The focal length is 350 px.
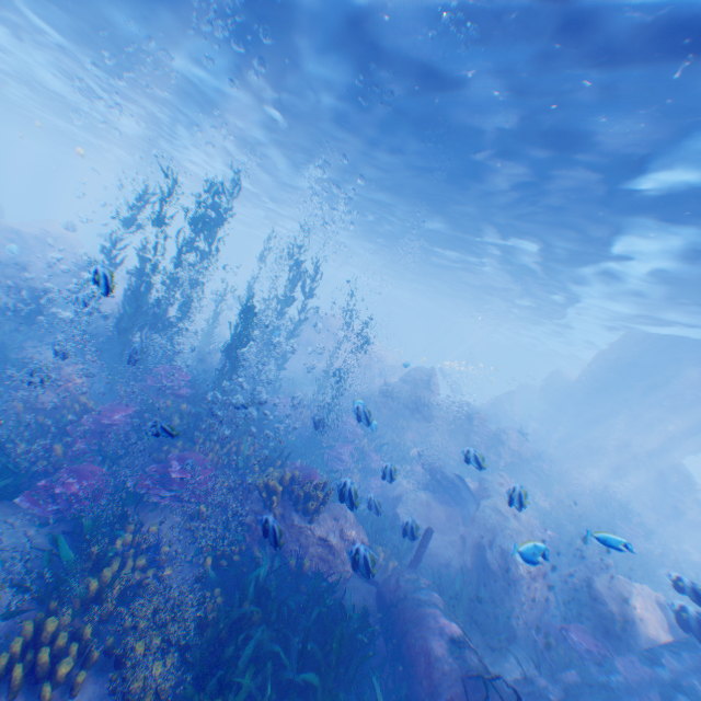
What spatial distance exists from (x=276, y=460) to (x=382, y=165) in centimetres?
1376

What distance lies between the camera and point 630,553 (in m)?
15.3

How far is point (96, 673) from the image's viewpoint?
468 centimetres

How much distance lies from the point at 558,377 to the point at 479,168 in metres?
26.2

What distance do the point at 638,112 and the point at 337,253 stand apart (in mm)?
38479

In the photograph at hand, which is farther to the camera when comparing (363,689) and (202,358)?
(202,358)

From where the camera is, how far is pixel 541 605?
929cm

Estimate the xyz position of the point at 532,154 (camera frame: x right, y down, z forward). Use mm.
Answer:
(5902, -6328, 11344)

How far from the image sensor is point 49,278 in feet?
69.9

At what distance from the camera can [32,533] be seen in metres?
6.22

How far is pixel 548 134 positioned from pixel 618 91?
2219 mm

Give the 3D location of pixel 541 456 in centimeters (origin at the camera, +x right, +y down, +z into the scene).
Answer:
(1146, 634, 2102)

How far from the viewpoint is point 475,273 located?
92.6ft

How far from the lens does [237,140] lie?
66.8ft

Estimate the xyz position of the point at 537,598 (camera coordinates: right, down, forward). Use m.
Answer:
(4.95, 6.57, 9.28)

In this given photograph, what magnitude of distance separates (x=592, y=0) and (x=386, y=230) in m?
20.2

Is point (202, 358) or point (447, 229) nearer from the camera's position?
point (202, 358)

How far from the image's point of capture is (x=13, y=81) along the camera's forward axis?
26.6 m

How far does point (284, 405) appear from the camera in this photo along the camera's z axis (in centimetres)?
1678

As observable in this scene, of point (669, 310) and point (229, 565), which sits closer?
point (229, 565)

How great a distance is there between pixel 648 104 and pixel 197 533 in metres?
13.7

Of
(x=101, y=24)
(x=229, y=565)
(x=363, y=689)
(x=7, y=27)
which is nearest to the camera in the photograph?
(x=363, y=689)

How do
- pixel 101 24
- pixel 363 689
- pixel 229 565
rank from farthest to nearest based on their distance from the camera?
1. pixel 101 24
2. pixel 229 565
3. pixel 363 689
